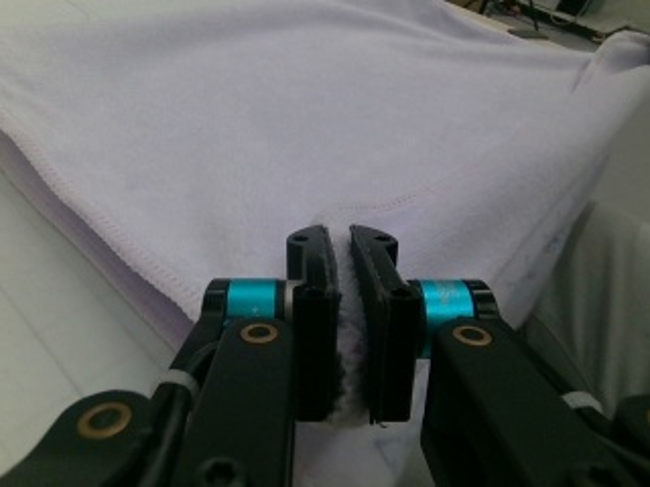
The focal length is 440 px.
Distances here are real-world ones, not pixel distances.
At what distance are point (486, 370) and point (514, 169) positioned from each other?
13.7cm

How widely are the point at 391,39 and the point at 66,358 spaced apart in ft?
0.984

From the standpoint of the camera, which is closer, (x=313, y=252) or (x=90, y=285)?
(x=313, y=252)

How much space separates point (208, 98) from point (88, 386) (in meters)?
0.156

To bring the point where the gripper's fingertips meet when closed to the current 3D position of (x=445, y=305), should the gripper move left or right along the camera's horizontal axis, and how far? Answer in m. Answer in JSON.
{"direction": "right", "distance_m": 0.021}

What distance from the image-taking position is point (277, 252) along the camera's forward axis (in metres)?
0.160

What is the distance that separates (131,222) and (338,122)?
0.415ft

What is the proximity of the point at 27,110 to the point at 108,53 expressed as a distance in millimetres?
63

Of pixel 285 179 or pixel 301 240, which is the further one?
pixel 285 179

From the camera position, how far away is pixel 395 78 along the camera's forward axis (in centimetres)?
28.2

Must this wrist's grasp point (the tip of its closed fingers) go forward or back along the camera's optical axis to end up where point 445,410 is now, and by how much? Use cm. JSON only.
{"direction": "back", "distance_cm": 4.3}

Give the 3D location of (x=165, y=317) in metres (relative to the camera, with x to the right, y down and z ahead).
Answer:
(-0.045, 0.021, 0.121)

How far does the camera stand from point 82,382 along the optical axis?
11.8 centimetres

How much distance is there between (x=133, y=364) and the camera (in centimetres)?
12.5

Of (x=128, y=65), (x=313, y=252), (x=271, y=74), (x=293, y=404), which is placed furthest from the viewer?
(x=271, y=74)

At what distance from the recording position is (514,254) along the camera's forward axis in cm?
16.2

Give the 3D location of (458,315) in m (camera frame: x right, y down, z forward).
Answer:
(0.024, 0.013, 0.083)

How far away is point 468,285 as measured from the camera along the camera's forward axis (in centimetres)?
8.8

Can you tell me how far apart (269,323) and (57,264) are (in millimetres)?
109

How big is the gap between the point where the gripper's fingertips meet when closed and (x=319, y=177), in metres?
0.091

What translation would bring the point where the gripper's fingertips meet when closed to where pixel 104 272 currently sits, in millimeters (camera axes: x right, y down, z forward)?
(-75, 2, 27)

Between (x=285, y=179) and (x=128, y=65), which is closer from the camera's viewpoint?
(x=285, y=179)

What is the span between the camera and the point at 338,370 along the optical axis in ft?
0.282

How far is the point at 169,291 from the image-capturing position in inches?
4.26

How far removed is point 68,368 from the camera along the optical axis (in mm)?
120

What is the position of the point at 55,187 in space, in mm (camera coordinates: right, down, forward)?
(-93, -19, 145)

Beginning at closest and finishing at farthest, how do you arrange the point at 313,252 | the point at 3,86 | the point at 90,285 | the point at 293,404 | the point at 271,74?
the point at 293,404 → the point at 313,252 → the point at 90,285 → the point at 3,86 → the point at 271,74
